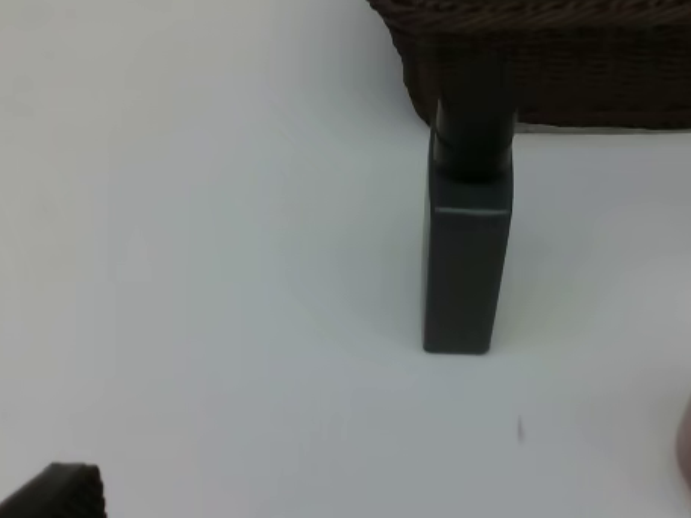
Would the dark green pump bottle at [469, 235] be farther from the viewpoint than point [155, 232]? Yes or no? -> No.
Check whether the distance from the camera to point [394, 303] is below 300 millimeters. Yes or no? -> No.
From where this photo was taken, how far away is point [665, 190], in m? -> Approximately 0.511 meters.
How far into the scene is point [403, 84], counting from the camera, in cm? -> Approximately 57.8 centimeters.
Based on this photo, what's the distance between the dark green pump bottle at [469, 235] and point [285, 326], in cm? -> Approximately 12.9 centimeters.
